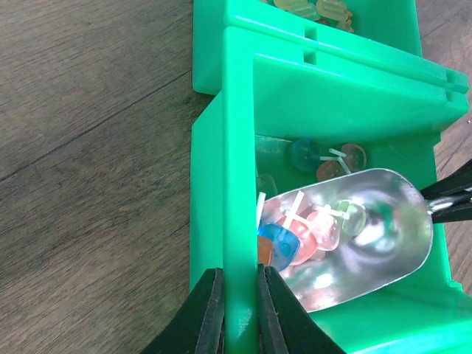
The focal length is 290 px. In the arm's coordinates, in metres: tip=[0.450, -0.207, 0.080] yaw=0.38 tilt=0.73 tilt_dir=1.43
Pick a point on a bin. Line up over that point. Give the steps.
Bin: pixel (287, 91)
Spot straight below the gripper: (240, 284)
Error right in the image ≈ 0.030 m
Error up in the image ≈ 0.080 m
Image right, in the arm's axes = (cos(yaw), sin(yaw)) = (cos(0.38), sin(0.38)) = (0.929, 0.371)
Image up, in the arm's axes = (-sin(yaw), cos(yaw)) = (-0.371, 0.929)
Move = error right × image right + error up × image up = 0.030 × (0.929, 0.371) + 0.080 × (-0.371, 0.929) = (-0.002, 0.085) m
New position = tip + move = (0.450, -0.207) + (-0.002, 0.085) = (0.448, -0.122) m
Length of the move = √((-0.002)² + 0.085²) = 0.085 m
Lined up already (within 0.02 m)? 0.085 ≥ 0.02, so no
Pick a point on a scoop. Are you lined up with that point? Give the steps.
Scoop: pixel (392, 246)
Spot straight below the gripper: (240, 284)
Error right in the image ≈ 0.102 m
Error up in the image ≈ 0.009 m
Image right, in the arm's axes = (cos(yaw), sin(yaw)) = (cos(0.38), sin(0.38)) = (0.929, 0.371)
Image up, in the arm's axes = (-sin(yaw), cos(yaw)) = (-0.371, 0.929)
Move = error right × image right + error up × image up = 0.102 × (0.929, 0.371) + 0.009 × (-0.371, 0.929) = (0.091, 0.046) m
New position = tip + move = (0.450, -0.207) + (0.091, 0.046) = (0.541, -0.161) m
Length of the move = √(0.091² + 0.046²) = 0.102 m
Lined up (within 0.02 m)? 0.102 ≥ 0.02, so no
